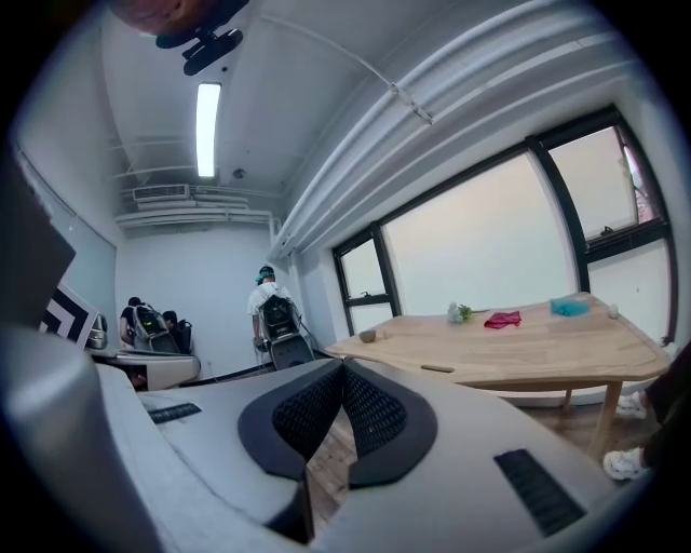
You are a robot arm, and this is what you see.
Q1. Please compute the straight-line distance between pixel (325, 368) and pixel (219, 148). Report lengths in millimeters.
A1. 2879 mm

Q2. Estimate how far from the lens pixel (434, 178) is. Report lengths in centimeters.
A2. 111.9 cm

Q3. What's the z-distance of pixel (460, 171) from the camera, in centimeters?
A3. 103.9 cm

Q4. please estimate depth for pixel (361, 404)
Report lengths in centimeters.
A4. 8.3 cm

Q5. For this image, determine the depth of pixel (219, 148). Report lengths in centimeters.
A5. 155.2 cm

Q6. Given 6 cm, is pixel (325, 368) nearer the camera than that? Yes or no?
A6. no

